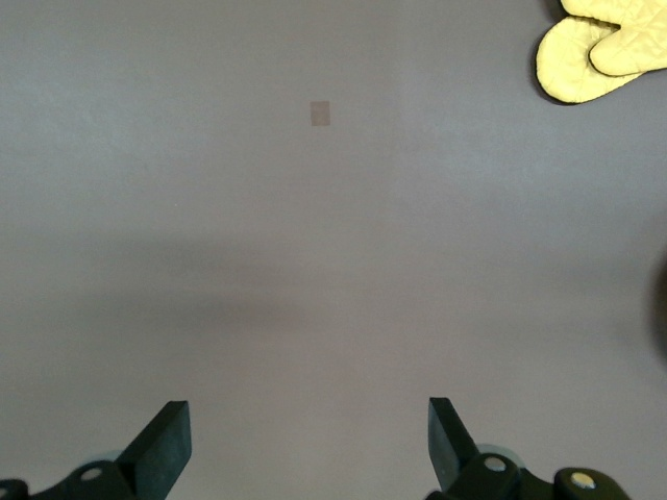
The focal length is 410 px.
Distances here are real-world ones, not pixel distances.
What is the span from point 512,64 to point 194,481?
0.725m

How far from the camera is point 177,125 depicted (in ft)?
1.678

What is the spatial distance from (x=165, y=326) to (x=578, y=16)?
65.4 centimetres

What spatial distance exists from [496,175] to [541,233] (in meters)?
0.098

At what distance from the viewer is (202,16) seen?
49.0 cm

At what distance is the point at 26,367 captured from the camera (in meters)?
0.569

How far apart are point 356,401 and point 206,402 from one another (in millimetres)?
215

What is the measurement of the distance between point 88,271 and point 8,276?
0.110m

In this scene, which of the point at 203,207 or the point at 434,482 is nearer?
the point at 203,207

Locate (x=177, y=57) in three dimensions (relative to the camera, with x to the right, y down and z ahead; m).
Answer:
(-0.198, -0.245, 0.498)

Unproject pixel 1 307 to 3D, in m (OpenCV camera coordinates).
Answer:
(-0.464, 0.074, 0.555)

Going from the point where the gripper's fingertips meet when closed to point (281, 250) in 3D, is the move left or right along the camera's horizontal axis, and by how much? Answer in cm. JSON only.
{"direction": "left", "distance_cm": 6.2}

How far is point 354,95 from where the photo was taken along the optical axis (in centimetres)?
50.3

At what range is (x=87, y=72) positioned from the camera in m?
0.502

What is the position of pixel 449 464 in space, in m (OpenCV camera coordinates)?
(0.034, 0.064, 0.121)

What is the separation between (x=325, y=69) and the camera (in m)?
0.498

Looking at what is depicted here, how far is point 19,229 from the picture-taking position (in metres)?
0.536

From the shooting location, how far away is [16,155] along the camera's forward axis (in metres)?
0.520

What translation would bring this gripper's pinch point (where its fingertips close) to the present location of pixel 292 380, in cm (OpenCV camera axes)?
(-5.2, 11.5, 40.3)

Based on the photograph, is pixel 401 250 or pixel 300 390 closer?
pixel 401 250

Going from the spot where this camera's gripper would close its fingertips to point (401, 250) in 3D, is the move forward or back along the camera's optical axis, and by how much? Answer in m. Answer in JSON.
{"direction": "forward", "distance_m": 0.369}

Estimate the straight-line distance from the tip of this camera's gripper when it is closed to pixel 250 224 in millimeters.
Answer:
394

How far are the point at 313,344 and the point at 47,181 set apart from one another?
412mm

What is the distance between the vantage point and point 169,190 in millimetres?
525
